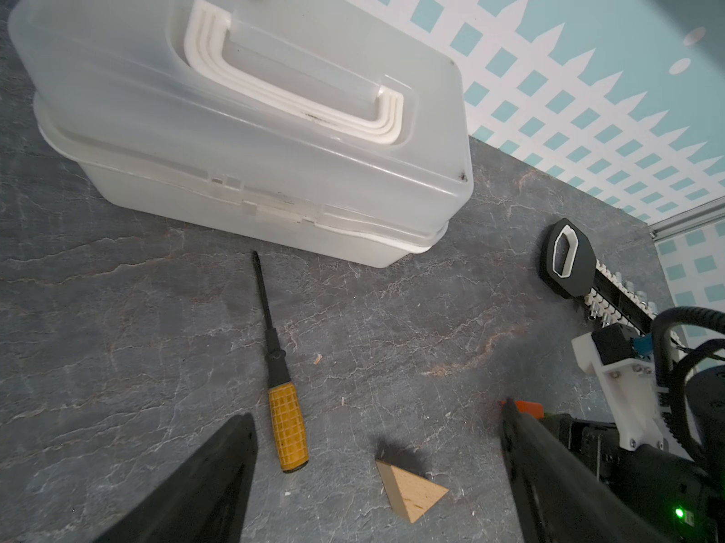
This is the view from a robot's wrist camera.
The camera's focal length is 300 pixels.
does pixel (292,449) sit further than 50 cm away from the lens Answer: no
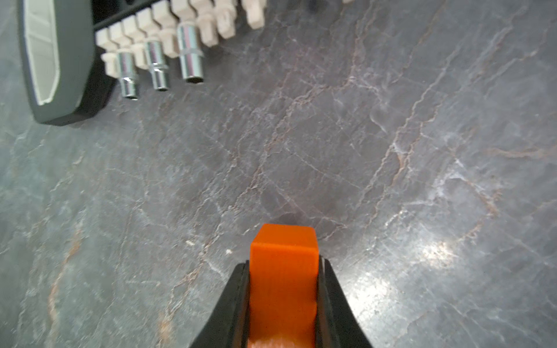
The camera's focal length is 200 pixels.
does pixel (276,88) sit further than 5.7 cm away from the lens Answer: yes
